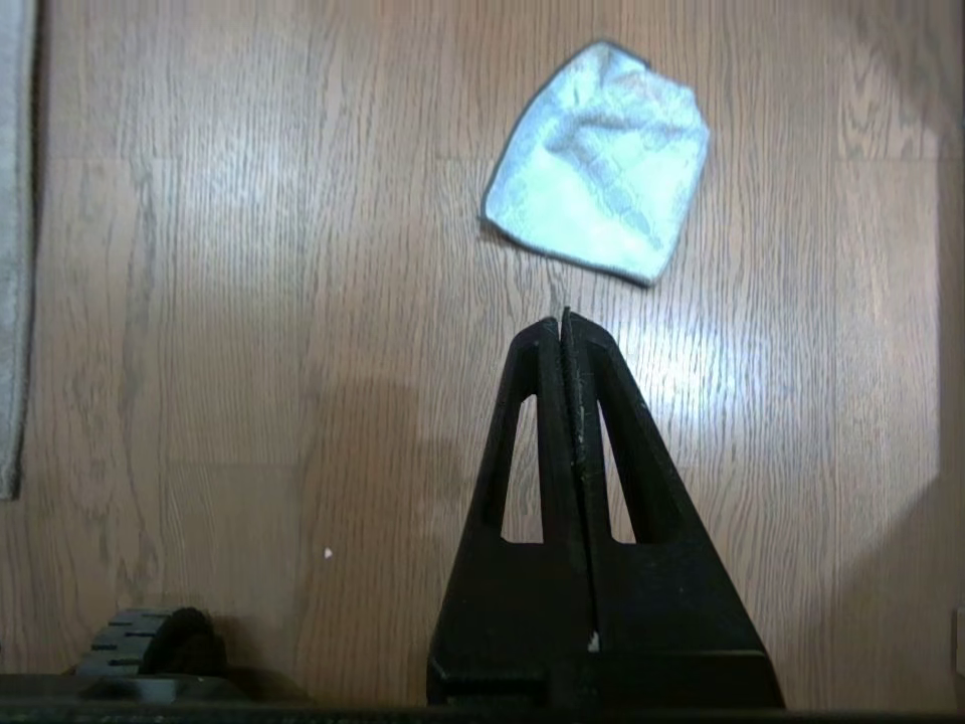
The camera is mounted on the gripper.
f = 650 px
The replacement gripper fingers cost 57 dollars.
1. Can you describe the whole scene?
A black gripper with its two fingers closed points across a wood-grain floor toward a crumpled, pale piece of fabric. Part of a wheel shows at the lower left, and the edge of something grey and fabric-like runs along the left side. Light reflects off the floor, and there are soft shadows around the gripper and on the right.
2. Find the true width of the object at (601, 162). Report lengths in centimetres.
17.6 centimetres
3. Looking at this photo, what's the depth of the object at (601, 162) in centimetres?
59.2 centimetres
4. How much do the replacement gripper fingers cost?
The replacement gripper fingers cost 57 dollars.
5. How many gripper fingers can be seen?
Two fingers
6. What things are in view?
A pale piece of fabric, a black two-fingered gripper, part of a wheel, a tiny white speck, a grey fabric-like edge and a wood-grain floor are in view.
